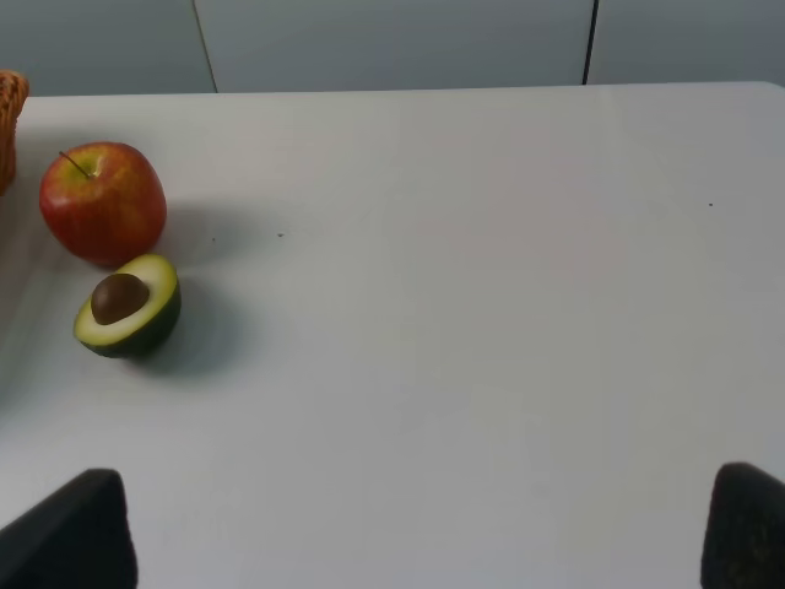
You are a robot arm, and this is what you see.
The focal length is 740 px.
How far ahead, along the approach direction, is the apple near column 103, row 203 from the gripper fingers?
37.9 centimeters in the pointing direction.
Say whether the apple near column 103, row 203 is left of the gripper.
yes
